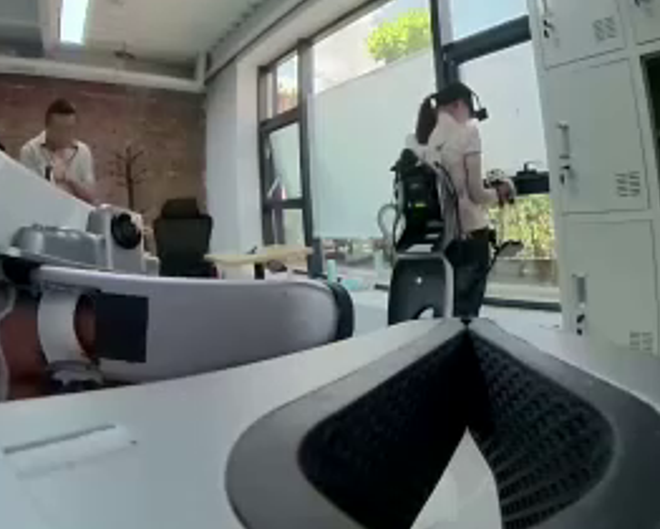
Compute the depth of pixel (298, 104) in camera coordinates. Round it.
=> 339 cm.
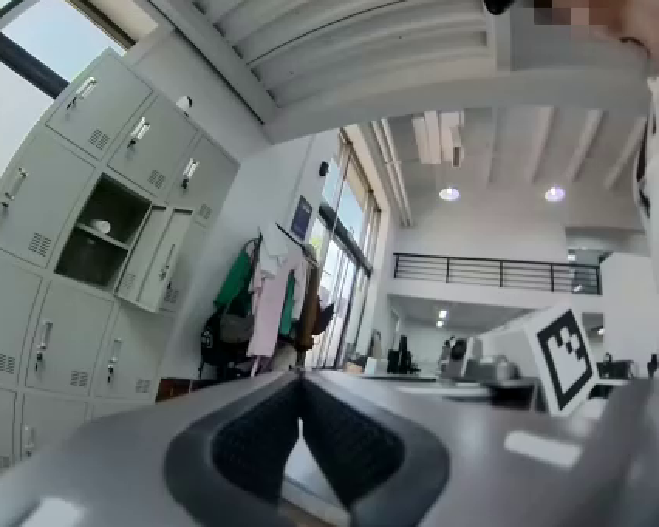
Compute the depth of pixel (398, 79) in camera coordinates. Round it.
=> 127 cm.
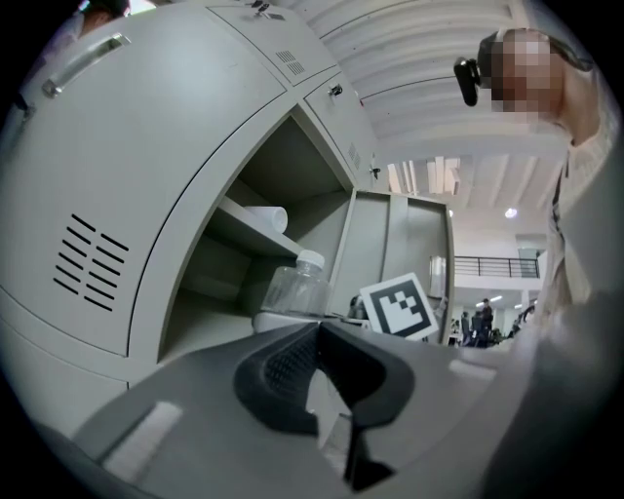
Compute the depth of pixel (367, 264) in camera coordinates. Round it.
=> 30 cm.
